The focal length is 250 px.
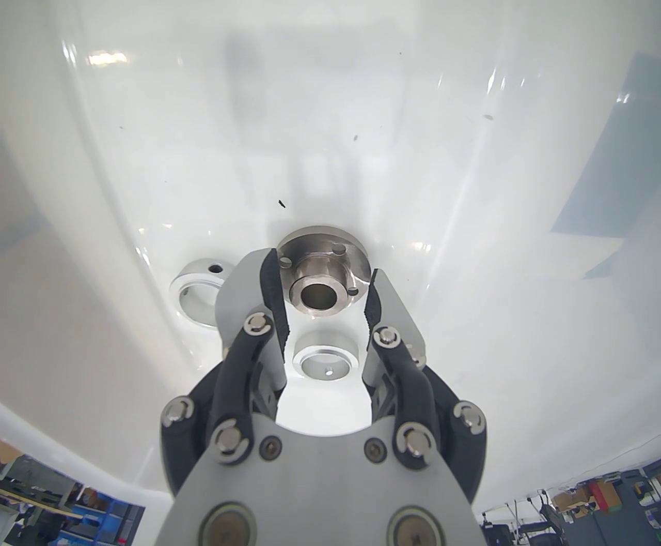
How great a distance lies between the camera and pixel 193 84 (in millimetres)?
93

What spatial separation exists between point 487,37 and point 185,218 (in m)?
0.150

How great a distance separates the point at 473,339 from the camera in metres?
0.176

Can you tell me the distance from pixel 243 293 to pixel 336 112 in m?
0.081

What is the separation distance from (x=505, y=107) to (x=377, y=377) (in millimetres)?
115

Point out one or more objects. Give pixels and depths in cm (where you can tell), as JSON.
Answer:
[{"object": "steel flange", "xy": [331, 252], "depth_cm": 12.4}, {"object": "silver ring", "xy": [198, 290]}, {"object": "silver cap", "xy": [326, 359]}, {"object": "white tray", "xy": [465, 154], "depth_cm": 10.4}]

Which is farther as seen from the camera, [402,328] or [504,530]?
[504,530]

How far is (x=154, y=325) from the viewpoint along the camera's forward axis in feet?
0.606

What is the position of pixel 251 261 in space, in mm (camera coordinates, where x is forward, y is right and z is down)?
(112, -32, -7)

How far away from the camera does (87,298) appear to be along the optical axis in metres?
0.161

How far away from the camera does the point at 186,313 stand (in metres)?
0.155

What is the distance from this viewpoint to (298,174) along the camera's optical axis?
11.3cm

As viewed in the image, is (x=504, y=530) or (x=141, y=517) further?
(x=504, y=530)

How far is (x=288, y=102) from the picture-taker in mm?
96

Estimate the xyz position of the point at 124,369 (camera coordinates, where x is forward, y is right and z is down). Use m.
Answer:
(0.193, -0.162, 0.076)

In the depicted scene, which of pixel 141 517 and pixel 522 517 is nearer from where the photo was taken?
pixel 141 517

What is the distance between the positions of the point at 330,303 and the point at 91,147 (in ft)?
0.449

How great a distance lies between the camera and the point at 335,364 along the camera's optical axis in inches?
7.62
